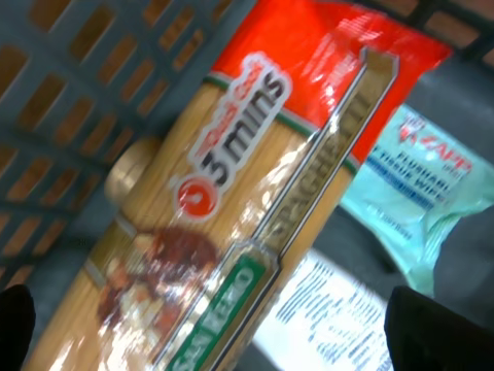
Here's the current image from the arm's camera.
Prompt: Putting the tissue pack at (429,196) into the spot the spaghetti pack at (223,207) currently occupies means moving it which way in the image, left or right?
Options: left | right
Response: left

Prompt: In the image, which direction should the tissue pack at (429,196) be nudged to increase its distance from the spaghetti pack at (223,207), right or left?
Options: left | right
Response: right

